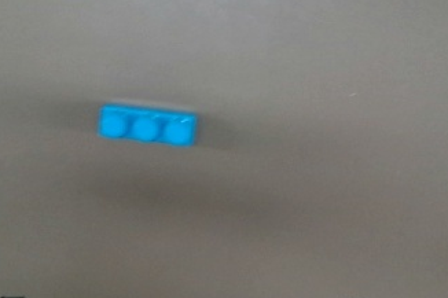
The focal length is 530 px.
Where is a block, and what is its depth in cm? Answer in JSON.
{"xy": [135, 124], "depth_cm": 53.6}
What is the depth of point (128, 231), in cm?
59.9
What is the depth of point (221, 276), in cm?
61.4
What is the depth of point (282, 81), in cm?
58.3
